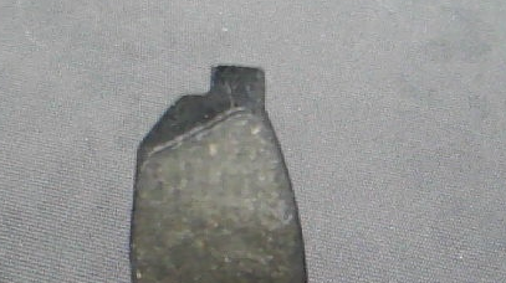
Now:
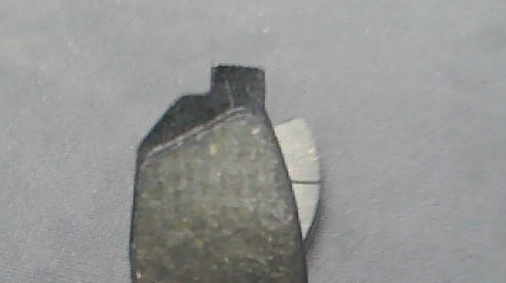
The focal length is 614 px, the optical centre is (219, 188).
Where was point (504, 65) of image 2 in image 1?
[450, 74]
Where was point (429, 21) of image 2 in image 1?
[382, 29]
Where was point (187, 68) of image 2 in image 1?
[146, 63]
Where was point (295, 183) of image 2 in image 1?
hidden
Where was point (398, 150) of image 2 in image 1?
[346, 152]
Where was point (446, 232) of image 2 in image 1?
[389, 233]
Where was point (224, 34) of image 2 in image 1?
[183, 31]
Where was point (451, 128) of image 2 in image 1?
[398, 133]
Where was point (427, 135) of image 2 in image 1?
[374, 139]
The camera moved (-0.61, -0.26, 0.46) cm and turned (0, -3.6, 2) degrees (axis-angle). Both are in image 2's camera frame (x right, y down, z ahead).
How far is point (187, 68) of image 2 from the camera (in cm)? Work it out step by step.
In image 1: (146, 63)
Lens distortion: small
Without the rotation = (146, 63) rotated by (0, 3.6, -2) degrees = (181, 66)
Disparity in x = 181 - 187 = -6 px, too small to triangulate
Depth by eye ≈ 43.6 cm
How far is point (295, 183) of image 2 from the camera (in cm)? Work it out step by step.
In image 1: hidden, so can't triangulate
Depth by eye ≈ 35.3 cm
